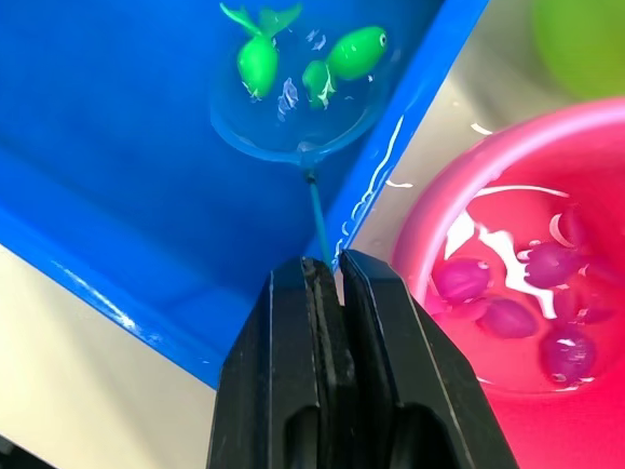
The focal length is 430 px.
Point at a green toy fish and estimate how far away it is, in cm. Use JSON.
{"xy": [256, 61], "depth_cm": 16.2}
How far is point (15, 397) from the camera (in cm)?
21.0
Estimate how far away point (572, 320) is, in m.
0.168
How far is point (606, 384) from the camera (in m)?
0.162
